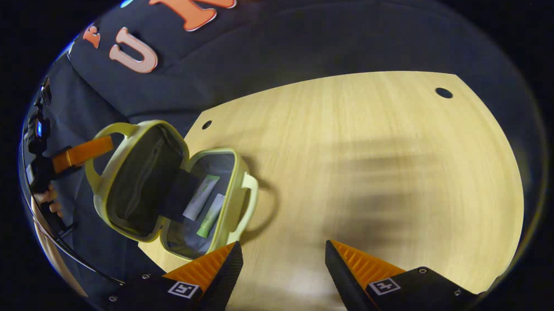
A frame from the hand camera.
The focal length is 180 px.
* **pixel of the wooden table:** <366, 159>
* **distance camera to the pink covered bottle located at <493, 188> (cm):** Not in the image.
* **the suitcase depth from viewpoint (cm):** 39.6
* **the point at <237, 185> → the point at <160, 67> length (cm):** 62.4
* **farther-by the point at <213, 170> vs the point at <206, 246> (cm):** 13.7
